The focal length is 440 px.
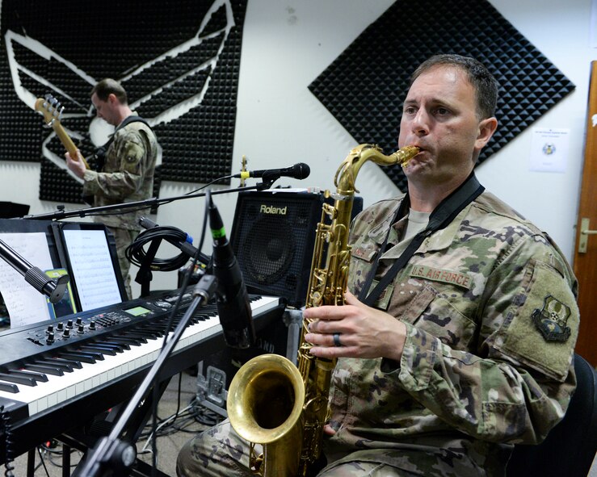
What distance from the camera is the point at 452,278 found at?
1.23m

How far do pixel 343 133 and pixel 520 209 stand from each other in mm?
1519

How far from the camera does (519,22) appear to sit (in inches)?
127

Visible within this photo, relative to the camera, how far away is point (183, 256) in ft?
5.98

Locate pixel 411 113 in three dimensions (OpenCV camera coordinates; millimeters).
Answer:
(385, -426, 1499)

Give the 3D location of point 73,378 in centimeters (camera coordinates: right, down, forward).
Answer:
(-57, 36, 112)

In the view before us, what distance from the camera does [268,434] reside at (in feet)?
3.78

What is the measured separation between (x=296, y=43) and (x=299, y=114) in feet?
1.97

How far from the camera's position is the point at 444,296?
1232 millimetres

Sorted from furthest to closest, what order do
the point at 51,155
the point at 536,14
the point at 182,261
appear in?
the point at 51,155, the point at 536,14, the point at 182,261

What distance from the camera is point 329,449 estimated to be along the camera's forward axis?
132 centimetres

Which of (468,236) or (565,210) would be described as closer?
(468,236)

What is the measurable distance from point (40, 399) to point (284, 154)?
3155mm

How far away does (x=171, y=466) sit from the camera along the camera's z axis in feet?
7.45

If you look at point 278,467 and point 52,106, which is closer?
point 278,467

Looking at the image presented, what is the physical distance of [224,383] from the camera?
2.66 meters

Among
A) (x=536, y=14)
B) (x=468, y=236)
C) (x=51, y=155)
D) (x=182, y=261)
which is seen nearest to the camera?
(x=468, y=236)

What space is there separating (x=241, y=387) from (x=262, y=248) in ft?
4.26

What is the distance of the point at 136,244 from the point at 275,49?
8.98 feet

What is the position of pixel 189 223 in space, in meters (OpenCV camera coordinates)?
(-1.04, -0.14, 4.22)

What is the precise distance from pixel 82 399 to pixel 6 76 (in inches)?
203

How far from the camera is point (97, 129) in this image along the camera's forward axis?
4.52 m

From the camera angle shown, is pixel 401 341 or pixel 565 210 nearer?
pixel 401 341
